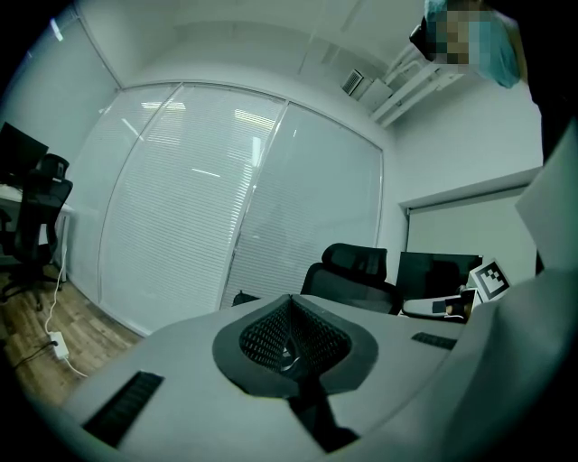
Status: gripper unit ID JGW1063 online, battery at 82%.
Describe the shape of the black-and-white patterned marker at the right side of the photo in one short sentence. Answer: It is roughly square.
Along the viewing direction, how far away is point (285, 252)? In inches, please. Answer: 38.9 inches
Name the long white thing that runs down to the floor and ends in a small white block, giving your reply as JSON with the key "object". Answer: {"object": "power cord"}
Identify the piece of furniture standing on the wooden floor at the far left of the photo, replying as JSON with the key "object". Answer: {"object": "office chair"}
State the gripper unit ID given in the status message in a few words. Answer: JGW1063
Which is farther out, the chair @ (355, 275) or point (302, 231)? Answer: point (302, 231)
